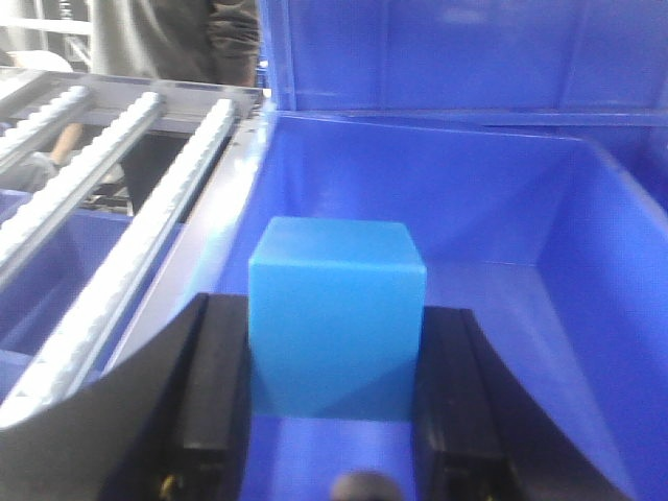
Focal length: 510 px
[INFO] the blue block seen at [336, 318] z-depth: 10 cm
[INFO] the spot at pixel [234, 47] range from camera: 104 cm
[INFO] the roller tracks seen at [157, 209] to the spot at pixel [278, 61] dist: 28 cm
